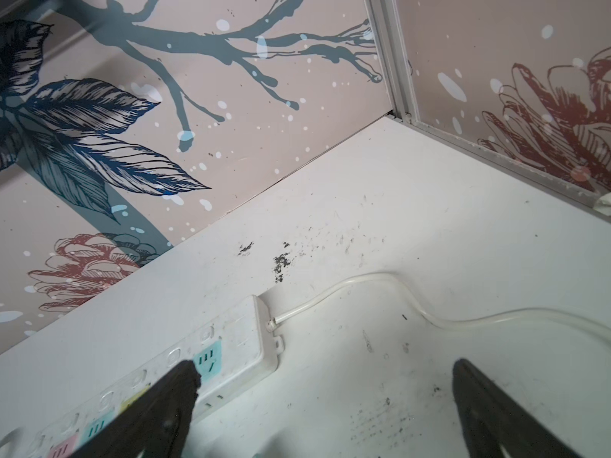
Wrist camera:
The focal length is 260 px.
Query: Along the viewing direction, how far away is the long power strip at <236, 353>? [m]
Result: 0.249
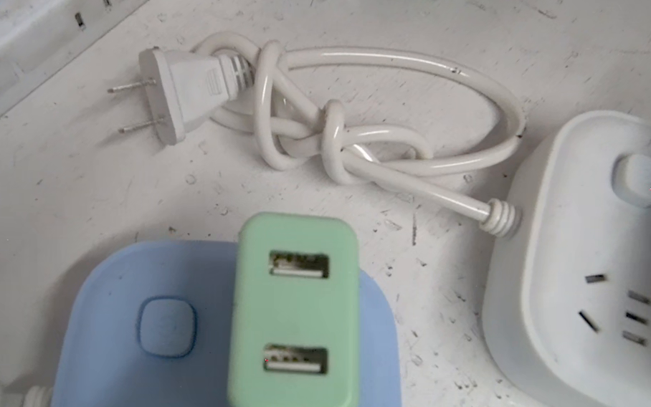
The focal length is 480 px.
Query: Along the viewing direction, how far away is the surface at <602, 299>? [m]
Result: 0.159
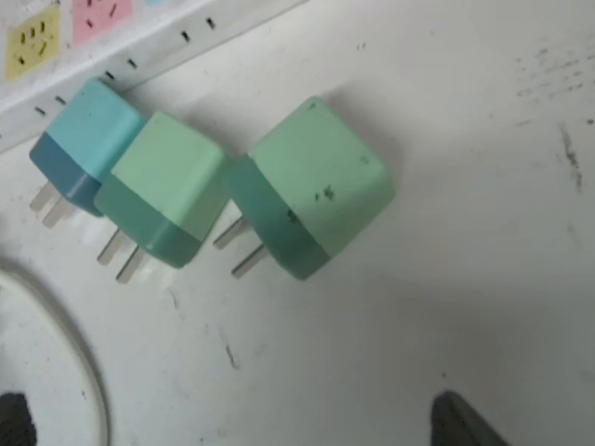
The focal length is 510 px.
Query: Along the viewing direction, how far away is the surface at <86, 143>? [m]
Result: 0.202
